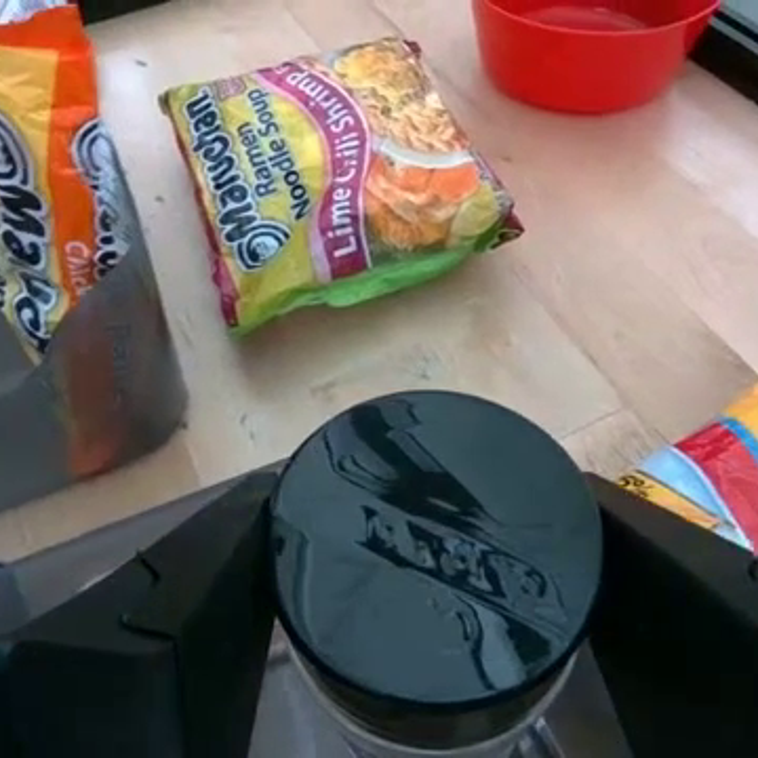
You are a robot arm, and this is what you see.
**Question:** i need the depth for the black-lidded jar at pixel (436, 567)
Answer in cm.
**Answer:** Approximately 8.3 centimeters.

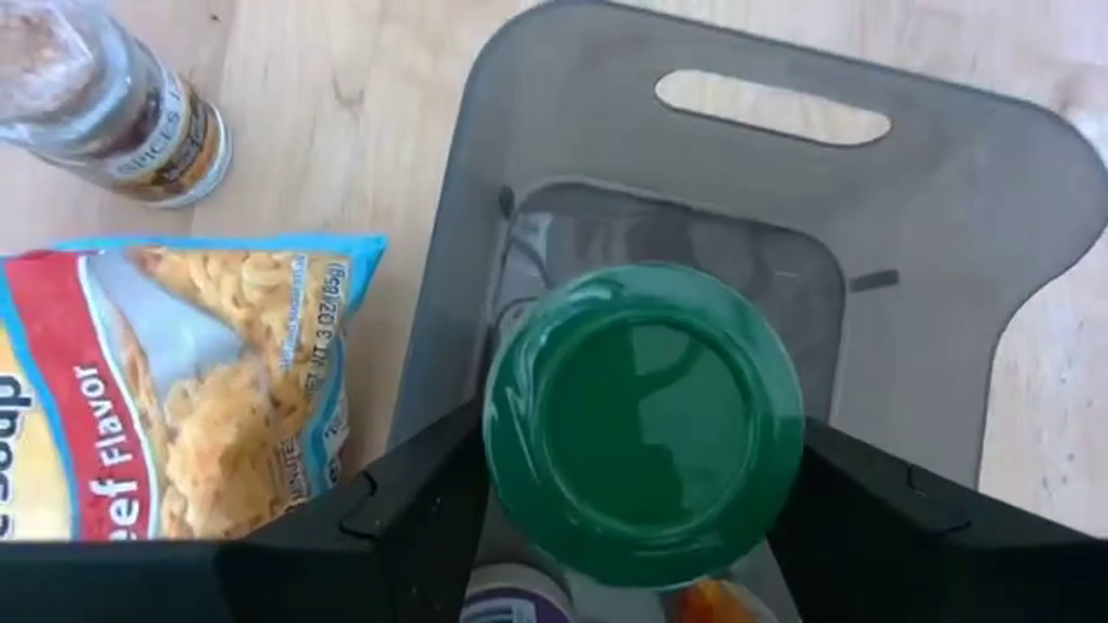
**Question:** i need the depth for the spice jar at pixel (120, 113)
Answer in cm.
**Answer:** Approximately 13.6 centimeters.

